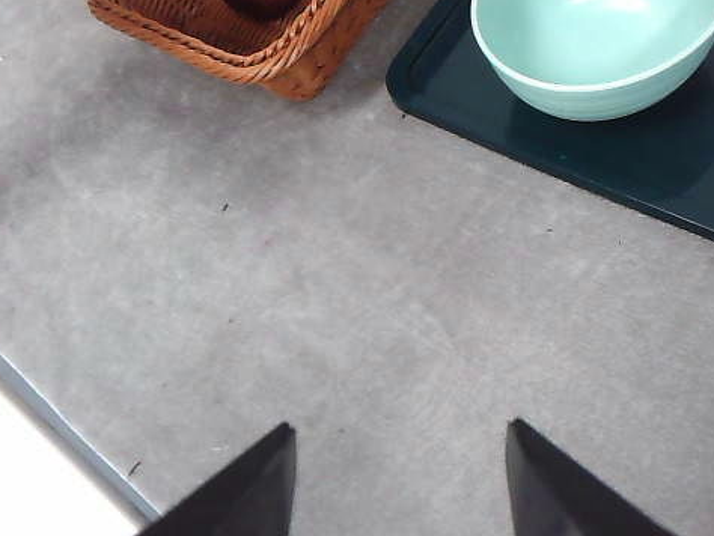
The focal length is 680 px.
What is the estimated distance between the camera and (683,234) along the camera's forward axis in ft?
1.021

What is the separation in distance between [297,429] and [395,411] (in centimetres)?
5.2

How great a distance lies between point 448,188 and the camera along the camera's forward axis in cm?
37.0

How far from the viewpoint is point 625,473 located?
0.908 feet

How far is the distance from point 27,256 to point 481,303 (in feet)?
1.020

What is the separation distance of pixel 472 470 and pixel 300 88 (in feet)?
0.821

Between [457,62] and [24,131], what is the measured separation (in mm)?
332

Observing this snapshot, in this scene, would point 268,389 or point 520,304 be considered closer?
point 520,304

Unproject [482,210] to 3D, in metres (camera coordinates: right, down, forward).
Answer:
(0.067, -0.031, 0.356)

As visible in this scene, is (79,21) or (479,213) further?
(79,21)

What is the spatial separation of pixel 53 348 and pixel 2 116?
22.6cm

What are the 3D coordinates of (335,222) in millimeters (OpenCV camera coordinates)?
(-12, -26, 387)

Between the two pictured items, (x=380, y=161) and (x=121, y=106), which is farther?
(x=121, y=106)

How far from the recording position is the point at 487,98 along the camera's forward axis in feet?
1.259

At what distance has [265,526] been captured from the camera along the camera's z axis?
102 millimetres

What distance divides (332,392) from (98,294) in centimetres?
17.7

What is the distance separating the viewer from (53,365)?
1.370 ft

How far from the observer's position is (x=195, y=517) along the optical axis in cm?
8.9

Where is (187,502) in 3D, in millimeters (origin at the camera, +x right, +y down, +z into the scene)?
(-23, 32, 93)

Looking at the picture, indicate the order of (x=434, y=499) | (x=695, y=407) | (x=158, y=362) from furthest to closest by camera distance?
1. (x=158, y=362)
2. (x=434, y=499)
3. (x=695, y=407)

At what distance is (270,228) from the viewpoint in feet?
1.322

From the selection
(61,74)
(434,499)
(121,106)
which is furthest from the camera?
(61,74)

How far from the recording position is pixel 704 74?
0.341m
